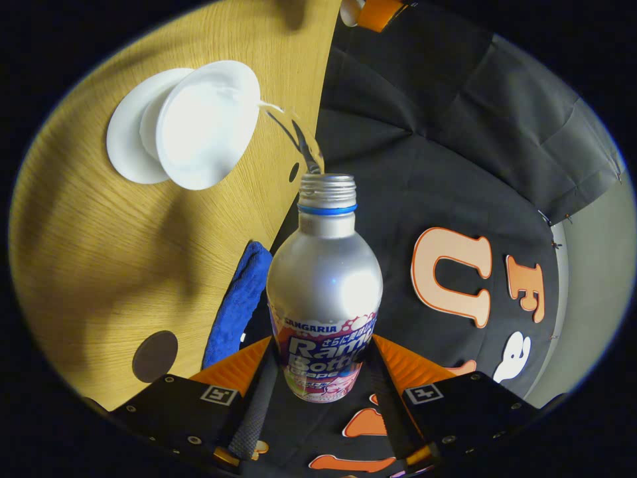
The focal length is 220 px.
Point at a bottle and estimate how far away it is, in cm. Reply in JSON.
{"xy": [325, 276], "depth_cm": 9.1}
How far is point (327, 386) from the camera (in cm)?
12.4
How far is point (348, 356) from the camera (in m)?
0.111
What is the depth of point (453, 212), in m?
0.553
